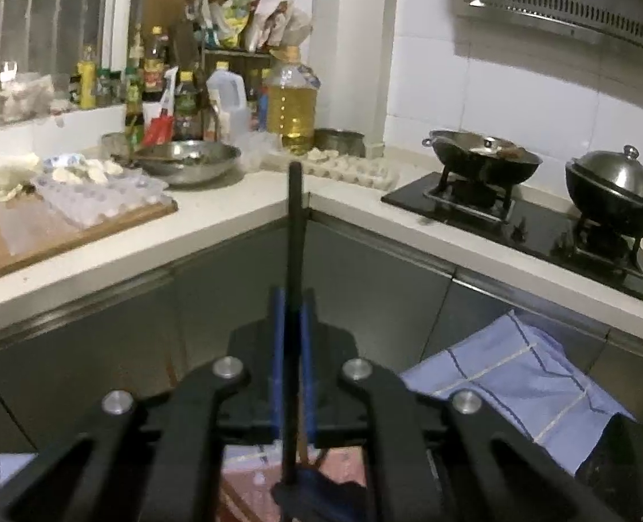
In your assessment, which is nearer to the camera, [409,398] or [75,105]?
[409,398]

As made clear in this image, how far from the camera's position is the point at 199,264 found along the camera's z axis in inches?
24.18

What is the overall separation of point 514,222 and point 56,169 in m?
1.03

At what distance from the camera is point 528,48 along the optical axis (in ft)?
2.63

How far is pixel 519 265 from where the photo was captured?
0.60 metres

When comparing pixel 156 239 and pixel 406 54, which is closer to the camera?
pixel 156 239

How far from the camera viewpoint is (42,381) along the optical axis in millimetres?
400

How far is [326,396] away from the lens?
0.08 m

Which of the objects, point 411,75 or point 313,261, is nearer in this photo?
point 313,261

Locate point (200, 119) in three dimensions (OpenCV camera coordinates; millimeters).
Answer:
(-336, -391, 890)

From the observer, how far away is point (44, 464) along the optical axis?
4.4 centimetres

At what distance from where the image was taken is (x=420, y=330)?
0.77m

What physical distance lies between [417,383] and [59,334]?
0.53 metres

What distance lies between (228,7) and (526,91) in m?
0.96

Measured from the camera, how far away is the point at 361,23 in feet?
3.20

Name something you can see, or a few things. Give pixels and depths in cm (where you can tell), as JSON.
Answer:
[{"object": "blue striped cloth", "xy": [525, 382], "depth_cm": 48.1}, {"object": "kitchen counter", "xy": [226, 222], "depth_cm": 62.5}, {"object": "cutting board", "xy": [66, 233], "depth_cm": 45.5}, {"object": "chopstick", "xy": [294, 229]}]

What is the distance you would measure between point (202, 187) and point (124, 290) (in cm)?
33.1

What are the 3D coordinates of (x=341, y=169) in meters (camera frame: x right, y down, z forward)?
(0.054, -0.240, 0.908)
